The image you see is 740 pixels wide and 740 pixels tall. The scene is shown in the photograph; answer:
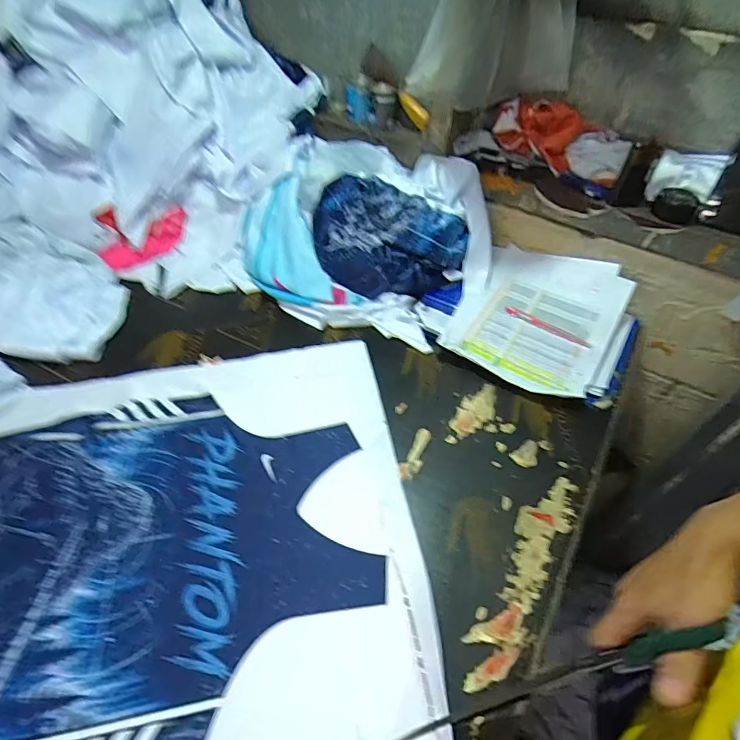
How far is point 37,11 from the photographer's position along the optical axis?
67.4cm

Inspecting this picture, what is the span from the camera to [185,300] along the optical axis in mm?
751

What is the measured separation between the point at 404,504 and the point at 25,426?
19.04 inches

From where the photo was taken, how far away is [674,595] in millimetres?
351

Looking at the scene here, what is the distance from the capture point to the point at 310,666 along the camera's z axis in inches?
16.37

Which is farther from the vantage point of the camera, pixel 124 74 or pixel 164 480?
pixel 124 74

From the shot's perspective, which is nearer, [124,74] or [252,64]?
[124,74]

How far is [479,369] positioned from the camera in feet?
2.163

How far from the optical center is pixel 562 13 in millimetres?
551

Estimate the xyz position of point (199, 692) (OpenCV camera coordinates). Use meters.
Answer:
(-0.150, 0.286, 0.396)

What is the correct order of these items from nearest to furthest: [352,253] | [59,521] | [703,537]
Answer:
[703,537] < [59,521] < [352,253]

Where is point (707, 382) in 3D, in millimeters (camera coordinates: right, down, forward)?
(578, 22, 765)

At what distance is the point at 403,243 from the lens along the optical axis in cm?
71.1

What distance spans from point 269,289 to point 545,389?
0.461 m

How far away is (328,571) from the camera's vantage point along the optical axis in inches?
18.41

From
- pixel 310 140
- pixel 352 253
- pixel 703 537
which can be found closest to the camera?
pixel 703 537

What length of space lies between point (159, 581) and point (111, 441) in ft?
0.645

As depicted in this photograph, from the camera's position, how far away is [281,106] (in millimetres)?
818

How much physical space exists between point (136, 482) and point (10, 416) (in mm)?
196

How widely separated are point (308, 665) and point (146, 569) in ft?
0.632

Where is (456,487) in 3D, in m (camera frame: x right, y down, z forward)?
(0.104, 0.142, 0.538)

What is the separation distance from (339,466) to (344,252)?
1.138ft
